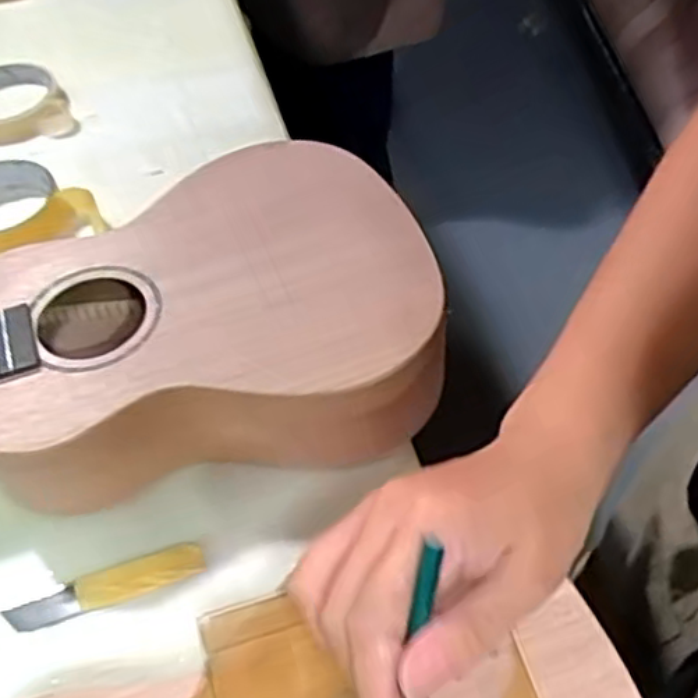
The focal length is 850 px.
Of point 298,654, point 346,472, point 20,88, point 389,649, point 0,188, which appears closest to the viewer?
point 389,649

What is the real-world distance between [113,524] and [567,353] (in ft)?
0.85

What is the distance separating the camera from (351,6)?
1181 mm

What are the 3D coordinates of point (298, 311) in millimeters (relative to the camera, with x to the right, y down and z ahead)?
(-27, -20, 461)

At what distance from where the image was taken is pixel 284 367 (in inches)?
17.17

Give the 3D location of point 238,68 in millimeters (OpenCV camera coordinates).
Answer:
(-96, -245, 745)

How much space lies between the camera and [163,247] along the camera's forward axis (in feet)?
1.61

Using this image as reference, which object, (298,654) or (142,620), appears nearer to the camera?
(298,654)

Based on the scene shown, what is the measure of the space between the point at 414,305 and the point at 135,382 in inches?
5.93

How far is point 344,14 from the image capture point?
119.2 cm

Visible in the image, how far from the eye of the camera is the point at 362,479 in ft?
1.55

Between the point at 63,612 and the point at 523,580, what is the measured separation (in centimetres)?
26.3

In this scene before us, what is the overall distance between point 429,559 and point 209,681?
12.9 centimetres

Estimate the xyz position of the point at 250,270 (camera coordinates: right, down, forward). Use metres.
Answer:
(-0.056, -0.044, 0.483)

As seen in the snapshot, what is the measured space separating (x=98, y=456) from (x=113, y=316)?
0.14 meters

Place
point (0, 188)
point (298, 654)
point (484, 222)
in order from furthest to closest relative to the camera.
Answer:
point (484, 222) → point (0, 188) → point (298, 654)

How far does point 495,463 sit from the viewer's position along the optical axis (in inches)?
12.19

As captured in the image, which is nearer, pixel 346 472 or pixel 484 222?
pixel 346 472

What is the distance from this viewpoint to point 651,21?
1522 millimetres

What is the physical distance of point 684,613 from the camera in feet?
1.50

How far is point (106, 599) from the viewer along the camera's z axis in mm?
436

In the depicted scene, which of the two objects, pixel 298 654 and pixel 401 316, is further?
pixel 401 316

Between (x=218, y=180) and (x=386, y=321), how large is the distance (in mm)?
150
